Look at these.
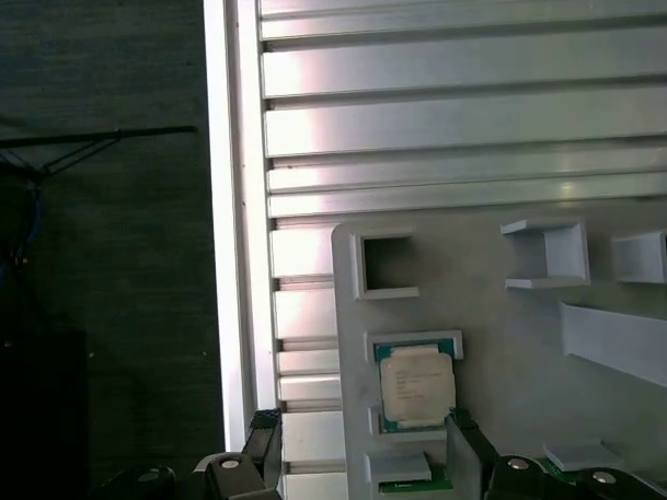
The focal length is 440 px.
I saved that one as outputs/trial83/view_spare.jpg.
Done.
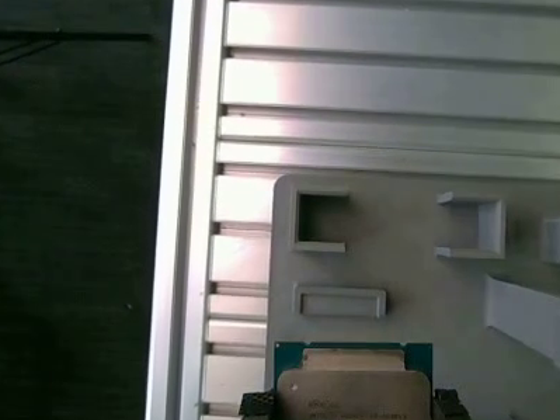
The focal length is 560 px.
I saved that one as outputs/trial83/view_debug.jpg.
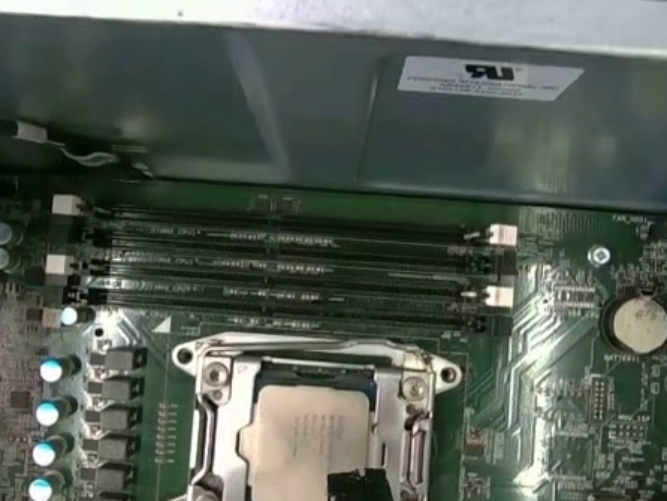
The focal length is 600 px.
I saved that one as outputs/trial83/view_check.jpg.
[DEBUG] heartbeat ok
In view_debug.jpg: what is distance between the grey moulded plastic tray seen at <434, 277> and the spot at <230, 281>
13.4 centimeters

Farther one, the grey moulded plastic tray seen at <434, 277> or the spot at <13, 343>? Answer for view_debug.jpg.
the spot at <13, 343>

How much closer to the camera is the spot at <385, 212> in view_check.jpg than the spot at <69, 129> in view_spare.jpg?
97.7 centimeters

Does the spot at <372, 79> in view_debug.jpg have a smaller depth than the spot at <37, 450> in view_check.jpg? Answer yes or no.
no

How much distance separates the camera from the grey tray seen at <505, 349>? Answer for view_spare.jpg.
27.1 centimeters

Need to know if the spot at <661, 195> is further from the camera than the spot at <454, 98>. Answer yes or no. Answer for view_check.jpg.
yes

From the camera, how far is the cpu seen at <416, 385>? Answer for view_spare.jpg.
25.7 centimeters

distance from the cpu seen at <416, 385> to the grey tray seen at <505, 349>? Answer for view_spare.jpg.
6.3 centimeters

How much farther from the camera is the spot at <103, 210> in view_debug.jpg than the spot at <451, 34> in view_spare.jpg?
95.8 centimeters

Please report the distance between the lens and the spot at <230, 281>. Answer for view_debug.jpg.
37.7 centimeters

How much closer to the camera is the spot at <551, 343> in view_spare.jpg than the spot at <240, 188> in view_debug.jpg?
10.7 centimeters

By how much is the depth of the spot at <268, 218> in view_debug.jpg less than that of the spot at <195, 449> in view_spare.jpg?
74.8 centimeters

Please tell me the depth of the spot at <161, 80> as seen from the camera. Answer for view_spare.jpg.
118.7 centimeters

